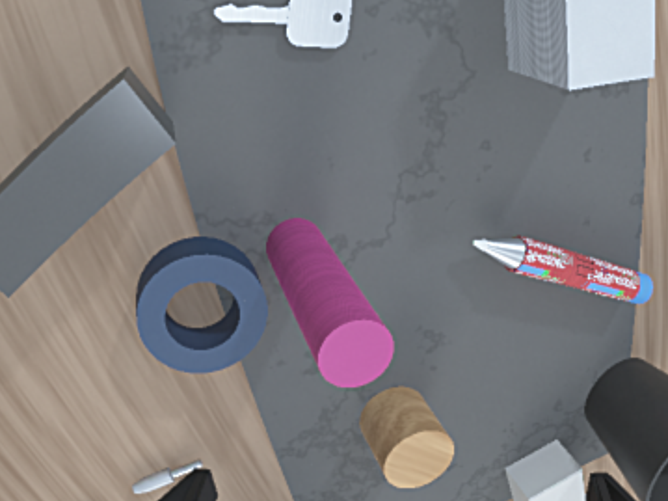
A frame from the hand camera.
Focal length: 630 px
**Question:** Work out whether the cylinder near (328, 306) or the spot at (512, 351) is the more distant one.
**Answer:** The spot at (512, 351) is farther.

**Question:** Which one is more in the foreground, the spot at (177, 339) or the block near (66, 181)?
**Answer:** Closer: the block near (66, 181)

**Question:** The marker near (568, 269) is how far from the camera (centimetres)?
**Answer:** I'd say 30.6 cm.

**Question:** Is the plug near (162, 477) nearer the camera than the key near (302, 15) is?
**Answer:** No.

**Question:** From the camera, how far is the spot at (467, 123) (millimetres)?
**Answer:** Looks like 278 mm.

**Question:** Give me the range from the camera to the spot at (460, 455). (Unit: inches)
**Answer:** 14.4 in from the camera.

